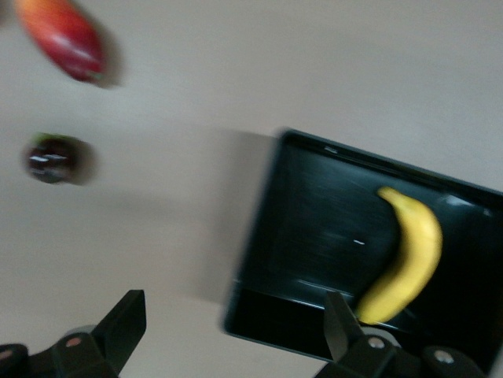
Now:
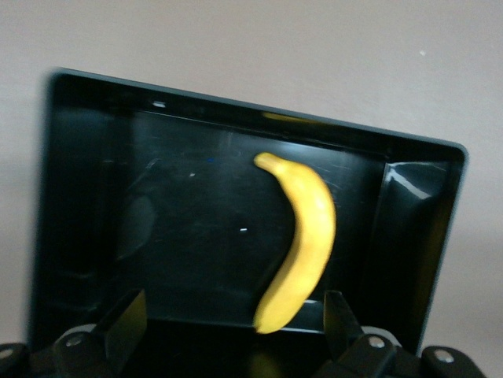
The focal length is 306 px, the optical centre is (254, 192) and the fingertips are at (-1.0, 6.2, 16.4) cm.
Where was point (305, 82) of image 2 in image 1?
[428, 136]
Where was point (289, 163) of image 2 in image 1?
[407, 198]
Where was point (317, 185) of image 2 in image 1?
[430, 219]
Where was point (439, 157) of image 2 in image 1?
out of view
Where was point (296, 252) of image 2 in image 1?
[401, 267]
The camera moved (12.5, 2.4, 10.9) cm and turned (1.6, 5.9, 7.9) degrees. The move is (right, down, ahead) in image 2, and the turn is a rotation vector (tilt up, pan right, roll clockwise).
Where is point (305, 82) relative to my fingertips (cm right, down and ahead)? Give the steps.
Same point in image 1: (428, 136)
Lens distortion: small
Without the rotation = (428, 136) rotated by (-1.6, -5.9, -7.9) degrees = (380, 127)
Disparity in x = 380 − 305 = 75 px
Pixels from centre = 380 − 254 = 126 px
Depth = (focal length × move right − pixels from centre × move ahead) ÷ disparity = (306 × 12.5 − 126 × 10.9) ÷ 75 = (3825 − 1373.4) ÷ 75 = 2451.6 ÷ 75 = 32.7 cm
Right of the camera = (x − centre x) × depth ÷ focal length = (305 − 254) × 32.7 ÷ 306 = 5.5 cm
Down from the camera = (y − centre y) × depth ÷ focal length = (82 − 192) × 32.7 ÷ 306 = -11.8 cm
From the fingertips = (right, down, depth) − fingertips = (5.5, -11.8, 32.7) − (-1.0, 6.2, 16.4) = (6.5, -18.0, 16.3) cm
Between the fingers? no
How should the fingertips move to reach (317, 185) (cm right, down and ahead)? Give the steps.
Same point in image 1: (430, 219)
Lens distortion: small
Without the rotation = (430, 219) rotated by (-1.6, -5.9, -7.9) degrees = (393, 205)
Disparity in x = 393 − 317 = 76 px
Pixels from centre = 393 − 254 = 139 px
Depth = (focal length × move right − pixels from centre × move ahead) ÷ disparity = (306 × 12.5 − 139 × 10.9) ÷ 76 = (3825 − 1515.1) ÷ 76 = 2309.9 ÷ 76 = 30.4 cm
Right of the camera = (x − centre x) × depth ÷ focal length = (317 − 254) × 30.4 ÷ 306 = 6.3 cm
Down from the camera = (y − centre y) × depth ÷ focal length = (185 − 192) × 30.4 ÷ 306 = -0.7 cm
From the fingertips = (right, down, depth) − fingertips = (6.3, -0.7, 30.4) − (-1.0, 6.2, 16.4) = (7.3, -6.9, 14.0) cm
Between the fingers? no
